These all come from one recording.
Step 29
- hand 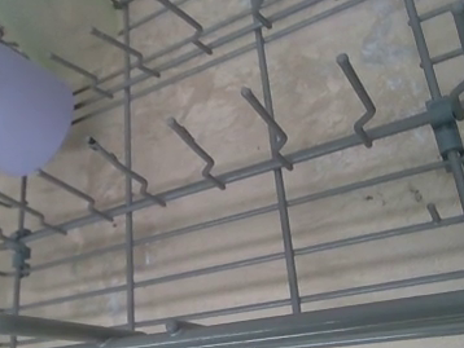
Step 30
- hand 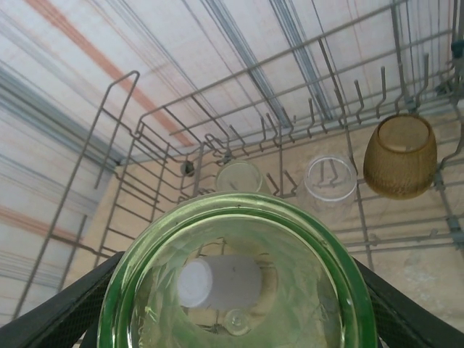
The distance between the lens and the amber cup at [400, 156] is 270 mm.
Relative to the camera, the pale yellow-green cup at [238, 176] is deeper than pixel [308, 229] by 253 mm.
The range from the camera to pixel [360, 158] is 436 mm.
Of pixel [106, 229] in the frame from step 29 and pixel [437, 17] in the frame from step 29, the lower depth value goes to pixel [437, 17] in the frame from step 29.
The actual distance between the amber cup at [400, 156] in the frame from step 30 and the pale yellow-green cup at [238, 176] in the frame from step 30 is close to 167 mm.
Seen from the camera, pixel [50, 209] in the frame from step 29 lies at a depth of 431 mm.
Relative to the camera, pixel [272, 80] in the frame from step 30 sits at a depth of 489 mm.
